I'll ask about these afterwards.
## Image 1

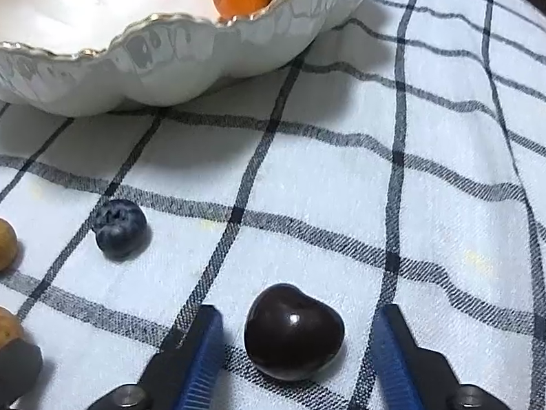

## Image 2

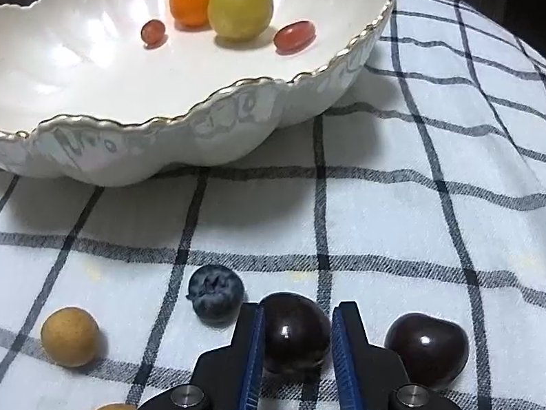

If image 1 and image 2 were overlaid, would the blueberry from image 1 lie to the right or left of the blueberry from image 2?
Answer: Left
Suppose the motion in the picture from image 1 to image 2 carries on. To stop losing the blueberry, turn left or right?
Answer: Right
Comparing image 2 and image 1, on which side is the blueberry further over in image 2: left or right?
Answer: Right
